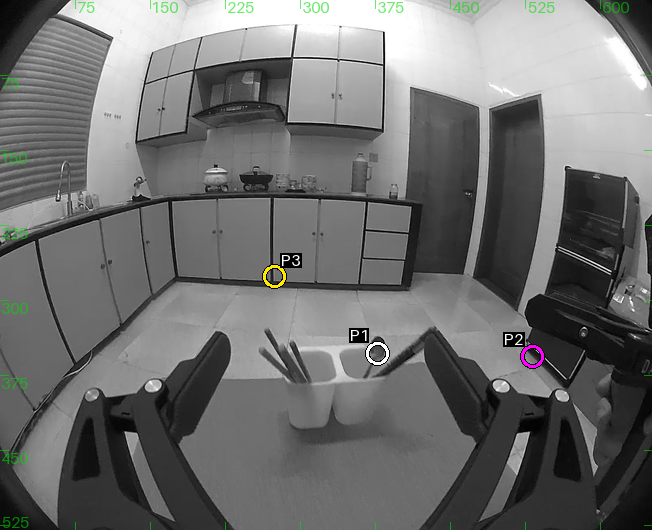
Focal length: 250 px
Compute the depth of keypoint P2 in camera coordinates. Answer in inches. It's 46.9 inches away.
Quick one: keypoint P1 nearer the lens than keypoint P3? Yes.
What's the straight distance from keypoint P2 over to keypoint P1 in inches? The distance is about 63.4 inches.
